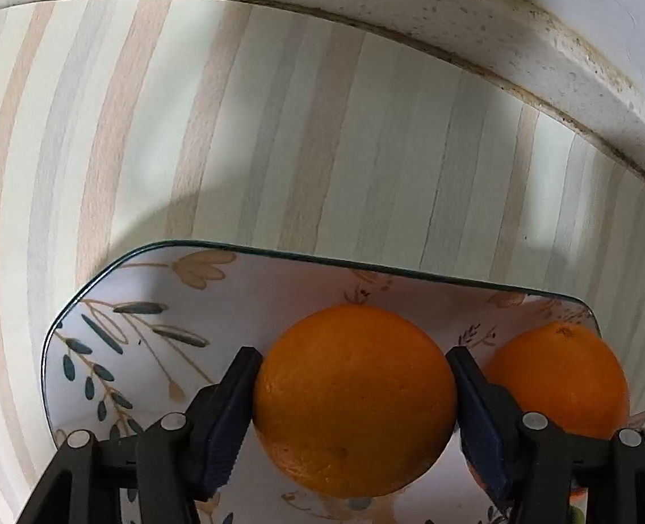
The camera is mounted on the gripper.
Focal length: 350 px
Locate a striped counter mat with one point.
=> (235, 130)
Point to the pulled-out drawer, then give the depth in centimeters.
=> I can't tell, because I don't see any pulled-out drawer.
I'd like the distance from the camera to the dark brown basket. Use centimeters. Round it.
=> I don't see any dark brown basket in this image.
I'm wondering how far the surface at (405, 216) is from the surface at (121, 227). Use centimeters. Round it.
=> 11 cm
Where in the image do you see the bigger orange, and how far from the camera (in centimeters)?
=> (559, 379), 9 cm
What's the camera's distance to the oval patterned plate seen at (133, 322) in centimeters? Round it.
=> 11 cm
